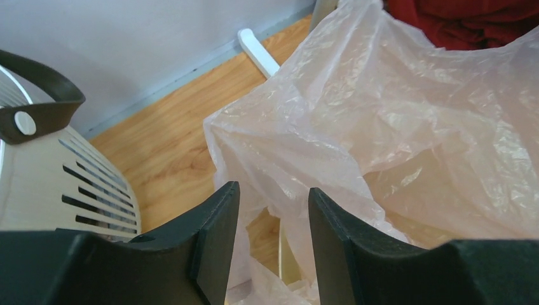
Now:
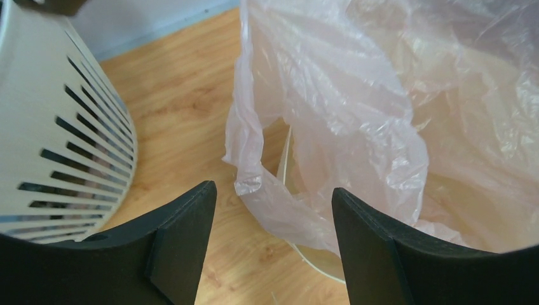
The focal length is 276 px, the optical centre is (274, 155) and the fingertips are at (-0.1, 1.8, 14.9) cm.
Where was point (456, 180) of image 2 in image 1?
[454, 232]
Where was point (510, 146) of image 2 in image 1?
[502, 201]
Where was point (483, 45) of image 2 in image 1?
[455, 105]
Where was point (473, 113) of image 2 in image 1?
[459, 167]
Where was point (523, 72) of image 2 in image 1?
[497, 130]
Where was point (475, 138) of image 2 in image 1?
[466, 191]
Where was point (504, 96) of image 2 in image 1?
[485, 151]
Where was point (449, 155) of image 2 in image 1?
[445, 207]
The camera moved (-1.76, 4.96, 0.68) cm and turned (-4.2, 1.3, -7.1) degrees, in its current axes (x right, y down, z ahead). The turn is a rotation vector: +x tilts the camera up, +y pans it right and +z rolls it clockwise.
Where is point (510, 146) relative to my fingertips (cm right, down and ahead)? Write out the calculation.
Same point in image 1: (502, 201)
Lens distortion: small
Without the rotation = (502, 201) rotated by (4.2, -1.3, 7.1) degrees = (483, 206)
Disparity in y = 206 - 146 = 60 px
Pixels from centre = 206 - 155 = 51 px
Depth = (focal length × move down - pixels from centre × move ahead) / disparity = (276 × 4.96 - 51 × 0.68) / 60 = (1368.96 - 34.68) / 60 = 1334.28 / 60 = 22.2 cm
Right of the camera ≈ 19.4 cm
Down from the camera ≈ -0.7 cm
From the fingertips = (right, down, depth) - fingertips = (19.4, -0.7, 22.2) - (-0.1, 1.8, 14.9) = (19.5, -2.5, 7.3) cm
Would closing now pinch that exact spot? no
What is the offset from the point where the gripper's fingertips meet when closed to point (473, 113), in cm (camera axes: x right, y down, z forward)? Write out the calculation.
Same point in image 1: (459, 167)
Lens distortion: small
Without the rotation = (459, 167) rotated by (4.2, -1.3, 7.1) degrees = (448, 169)
Disparity in y = 169 - 113 = 56 px
Pixels from centre = 169 - 155 = 14 px
Depth = (focal length × move down - pixels from centre × move ahead) / disparity = (276 × 4.96 - 14 × 0.68) / 56 = (1368.96 - 9.52) / 56 = 1359.44 / 56 = 24.3 cm
Right of the camera ≈ 17.8 cm
Down from the camera ≈ -3.8 cm
From the fingertips = (right, down, depth) - fingertips = (17.8, -3.8, 24.3) - (-0.1, 1.8, 14.9) = (17.9, -5.6, 9.4) cm
Would closing now pinch that exact spot? no
